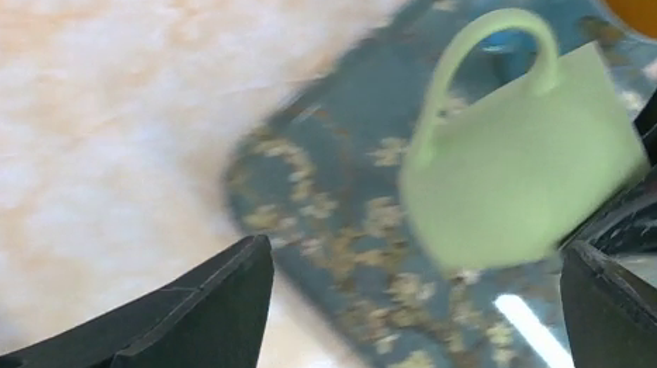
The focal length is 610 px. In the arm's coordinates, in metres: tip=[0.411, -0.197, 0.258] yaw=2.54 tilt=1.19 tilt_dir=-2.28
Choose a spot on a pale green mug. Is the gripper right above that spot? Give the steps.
Pale green mug: pixel (518, 165)
Going straight down, the gripper lands at: (307, 323)
Offset right in the picture ≈ 0.064 m
Offset up in the picture ≈ 0.052 m
Picture right, in the arm's axes = (cos(yaw), sin(yaw)) = (cos(2.54), sin(2.54)) = (-0.824, 0.566)
Picture up, in the arm's axes = (-sin(yaw), cos(yaw)) = (-0.566, -0.824)
Move = offset right × picture right + offset up × picture up = 0.064 × (-0.824, 0.566) + 0.052 × (-0.566, -0.824) = (-0.082, -0.007) m
Goal = tip + move = (0.411, -0.197) + (-0.082, -0.007) = (0.329, -0.204) m
Distance to move = √((-0.082)² + (-0.007)²) = 0.082 m
Lined up (within 0.02 m)? 0.082 ≥ 0.02, so no
